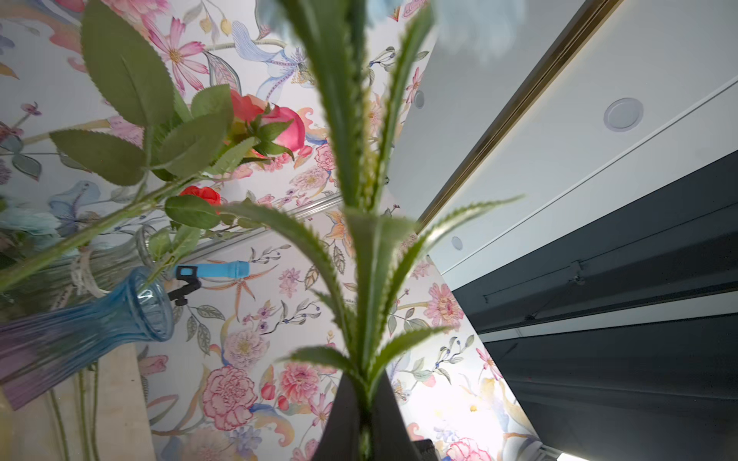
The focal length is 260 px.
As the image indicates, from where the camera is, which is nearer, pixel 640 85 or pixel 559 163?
pixel 640 85

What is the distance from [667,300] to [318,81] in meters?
2.13

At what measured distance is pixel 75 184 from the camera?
0.49 metres

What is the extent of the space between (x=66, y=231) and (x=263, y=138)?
0.62m

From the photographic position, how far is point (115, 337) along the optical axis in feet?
1.02

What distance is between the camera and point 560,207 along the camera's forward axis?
162.5cm

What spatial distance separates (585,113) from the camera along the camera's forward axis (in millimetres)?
1333

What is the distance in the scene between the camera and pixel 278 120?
10.63 inches

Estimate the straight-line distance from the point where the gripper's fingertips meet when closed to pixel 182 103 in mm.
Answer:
234

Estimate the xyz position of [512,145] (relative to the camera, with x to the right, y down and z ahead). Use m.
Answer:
(0.986, -0.496, 1.733)

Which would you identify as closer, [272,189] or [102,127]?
[102,127]

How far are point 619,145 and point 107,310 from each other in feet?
6.18

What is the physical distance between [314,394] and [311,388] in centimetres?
1.9

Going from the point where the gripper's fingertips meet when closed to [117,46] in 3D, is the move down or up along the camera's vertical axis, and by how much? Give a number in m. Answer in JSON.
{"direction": "up", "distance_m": 0.154}

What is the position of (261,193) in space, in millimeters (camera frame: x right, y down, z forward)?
(-321, -90, 796)

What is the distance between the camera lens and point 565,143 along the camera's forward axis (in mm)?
1463

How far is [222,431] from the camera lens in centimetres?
69.4

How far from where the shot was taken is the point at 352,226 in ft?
0.25

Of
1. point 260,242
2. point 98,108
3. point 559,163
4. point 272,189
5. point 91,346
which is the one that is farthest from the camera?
point 559,163

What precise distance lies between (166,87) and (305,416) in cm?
82.8

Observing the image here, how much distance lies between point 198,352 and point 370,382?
888 mm

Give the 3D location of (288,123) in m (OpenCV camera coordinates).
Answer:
(-0.081, -0.100, 0.273)

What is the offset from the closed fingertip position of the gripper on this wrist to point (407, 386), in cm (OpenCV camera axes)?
(13.6, 43.8, 73.8)

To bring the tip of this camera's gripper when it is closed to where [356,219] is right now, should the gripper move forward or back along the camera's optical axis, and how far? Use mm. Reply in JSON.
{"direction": "back", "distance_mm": 21}

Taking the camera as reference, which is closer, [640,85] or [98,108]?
[98,108]

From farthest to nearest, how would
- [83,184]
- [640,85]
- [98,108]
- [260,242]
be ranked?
1. [640,85]
2. [260,242]
3. [83,184]
4. [98,108]

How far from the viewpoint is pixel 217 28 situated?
405 millimetres
